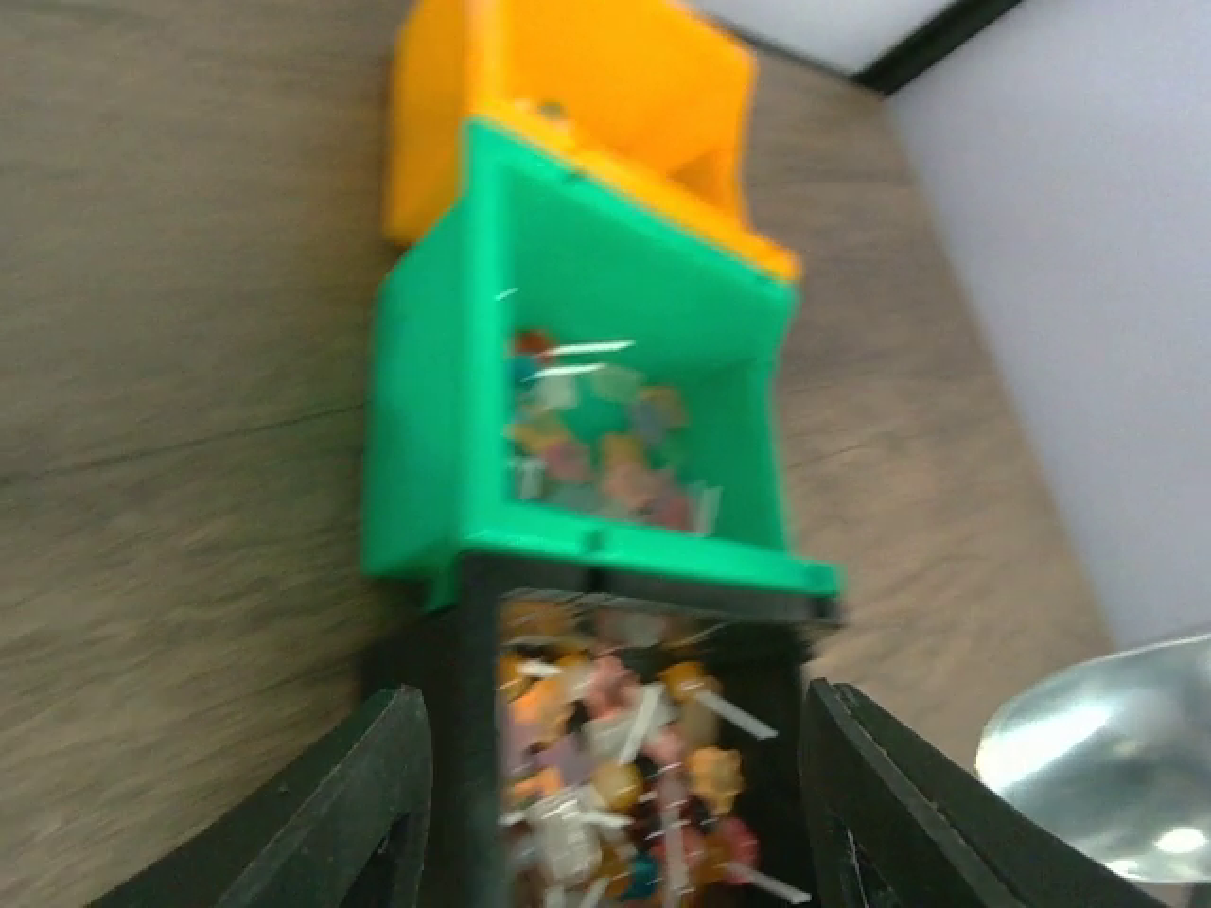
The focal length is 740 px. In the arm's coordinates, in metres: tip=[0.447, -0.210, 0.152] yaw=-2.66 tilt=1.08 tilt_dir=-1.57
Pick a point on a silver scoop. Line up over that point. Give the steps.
Silver scoop: at (1100, 751)
Going straight down, the gripper lands at: (268, 782)
Error right in the picture: about 0.154 m
Error up in the picture: about 0.005 m
Picture right, in the arm's axes = (cos(yaw), sin(yaw)) = (cos(-2.66), sin(-2.66)) = (-0.886, -0.463)
Picture up, in the arm's axes = (-sin(yaw), cos(yaw)) = (0.463, -0.886)
Move = error right * picture right + error up * picture up = 0.154 * (-0.886, -0.463) + 0.005 * (0.463, -0.886) = (-0.134, -0.076) m
Goal = tip + move = (0.447, -0.210) + (-0.134, -0.076) = (0.313, -0.286) m
Distance to move = sqrt((-0.134)^2 + (-0.076)^2) = 0.154 m
Already lined up (within 0.02 m)? 0.154 >= 0.02, so no
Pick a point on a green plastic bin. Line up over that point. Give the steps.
Green plastic bin: at (540, 246)
Going straight down, the gripper lands at: (268, 782)
Error right in the picture: about 0.038 m
Error up in the picture: about 0.162 m
Picture right, in the arm's axes = (cos(yaw), sin(yaw)) = (cos(-2.66), sin(-2.66)) = (-0.886, -0.463)
Picture up, in the arm's axes = (-sin(yaw), cos(yaw)) = (0.463, -0.886)
Move = error right * picture right + error up * picture up = 0.038 * (-0.886, -0.463) + 0.162 * (0.463, -0.886) = (0.041, -0.161) m
Goal = tip + move = (0.447, -0.210) + (0.041, -0.161) = (0.488, -0.371) m
Distance to move = sqrt(0.041^2 + (-0.161)^2) = 0.166 m
Already lined up (within 0.02 m)? 0.166 >= 0.02, so no
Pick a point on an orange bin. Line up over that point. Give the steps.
Orange bin: at (629, 89)
Going straight down, the gripper lands at: (268, 782)
Error right in the picture: about 0.087 m
Error up in the picture: about 0.291 m
Picture right, in the arm's axes = (cos(yaw), sin(yaw)) = (cos(-2.66), sin(-2.66)) = (-0.886, -0.463)
Picture up, in the arm's axes = (-sin(yaw), cos(yaw)) = (0.463, -0.886)
Move = error right * picture right + error up * picture up = 0.087 * (-0.886, -0.463) + 0.291 * (0.463, -0.886) = (0.058, -0.298) m
Goal = tip + move = (0.447, -0.210) + (0.058, -0.298) = (0.505, -0.508) m
Distance to move = sqrt(0.058^2 + (-0.298)^2) = 0.304 m
Already lined up (within 0.02 m)? 0.304 >= 0.02, so no
